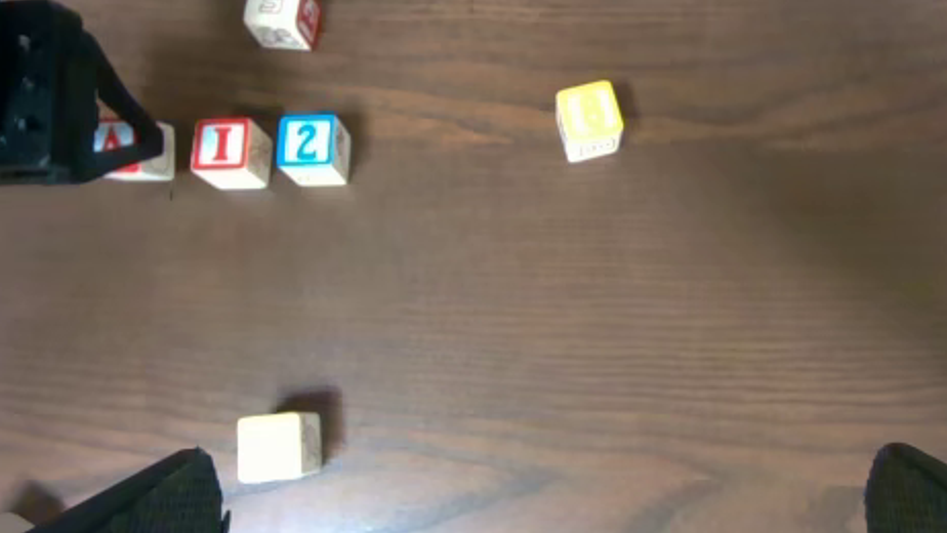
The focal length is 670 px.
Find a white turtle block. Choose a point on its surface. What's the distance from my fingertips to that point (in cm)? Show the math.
Where the fingertips would meet: pixel (531, 499), depth ≈ 9.5 cm
White turtle block: pixel (232, 144), depth ≈ 35.3 cm
Forward = object depth - fingertip depth = 35.3 - 9.5 = 25.8 cm
Right of the fingertips ≈ -16.0 cm
Down from the fingertips ≈ -9.4 cm
Distance = √(forward² + right² + down²) = √(25.8² + (-16.0)² + (-9.4)²) = 31.8 cm
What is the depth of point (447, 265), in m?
0.365
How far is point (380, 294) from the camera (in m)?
0.363
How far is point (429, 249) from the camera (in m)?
0.368
